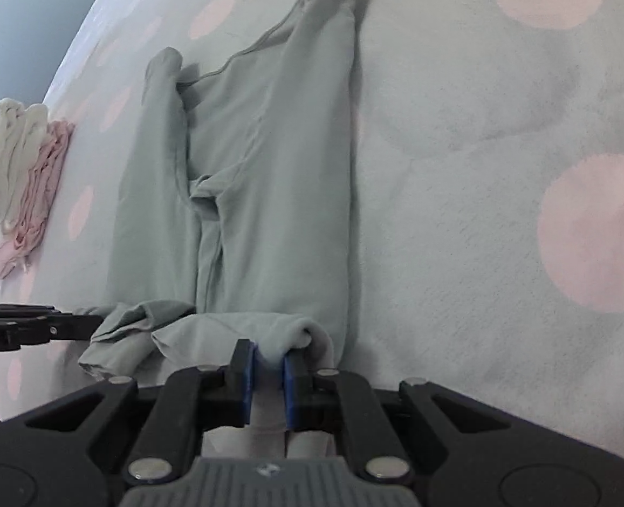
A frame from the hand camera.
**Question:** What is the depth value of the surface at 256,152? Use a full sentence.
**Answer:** In camera coordinates, the surface at 256,152 has a depth of 23.8 cm.

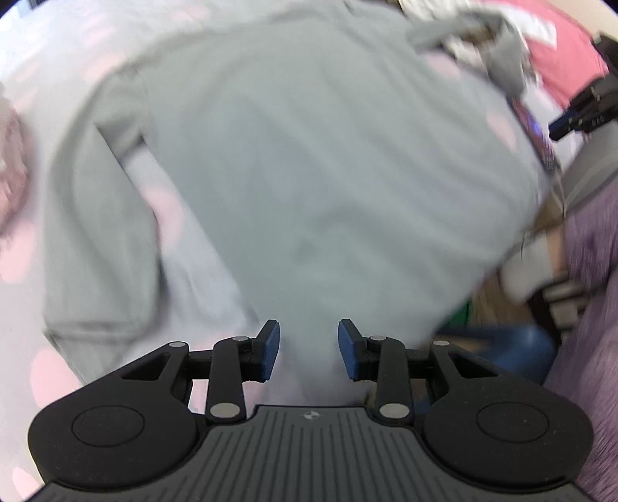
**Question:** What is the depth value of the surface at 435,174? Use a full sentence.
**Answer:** In camera coordinates, the surface at 435,174 has a depth of 28.9 cm.

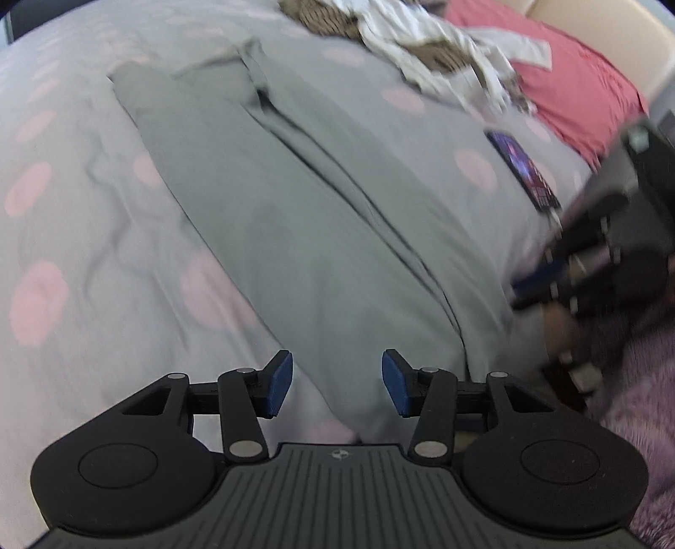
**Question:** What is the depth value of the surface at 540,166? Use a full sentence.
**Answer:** In camera coordinates, the surface at 540,166 has a depth of 42.4 cm.

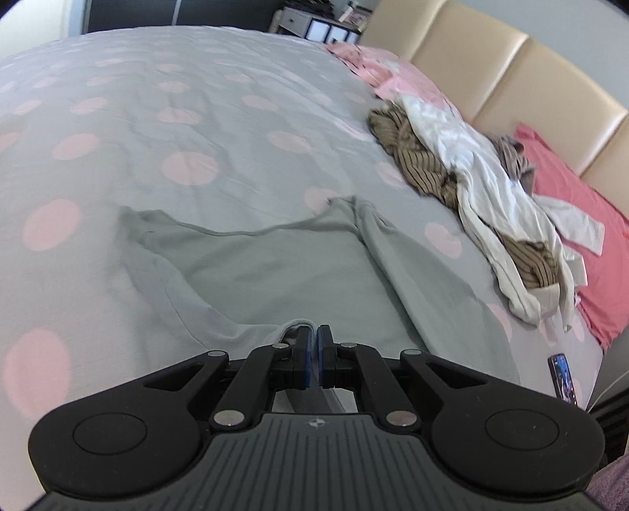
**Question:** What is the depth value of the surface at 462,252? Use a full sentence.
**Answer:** In camera coordinates, the surface at 462,252 has a depth of 41.3 cm.

